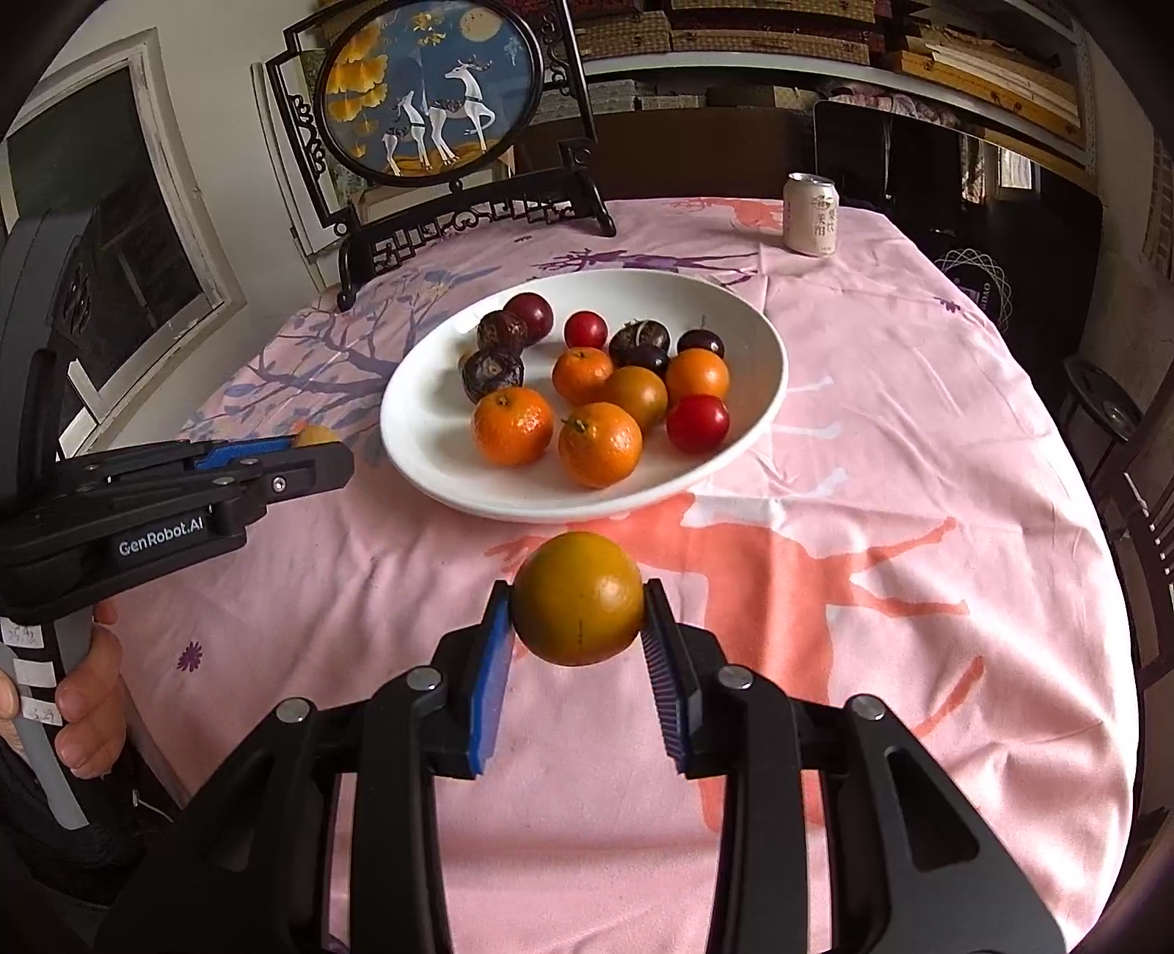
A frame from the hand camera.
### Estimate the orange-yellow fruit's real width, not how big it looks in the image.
Roughly 3 centimeters.

